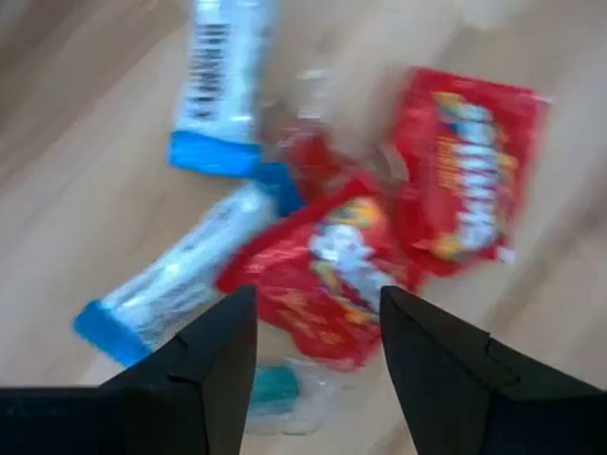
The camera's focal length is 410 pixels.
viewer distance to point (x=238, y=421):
8cm
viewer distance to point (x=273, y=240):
14cm
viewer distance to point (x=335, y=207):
14cm
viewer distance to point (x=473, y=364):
7cm
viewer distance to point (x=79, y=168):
14cm
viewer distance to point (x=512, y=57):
17cm
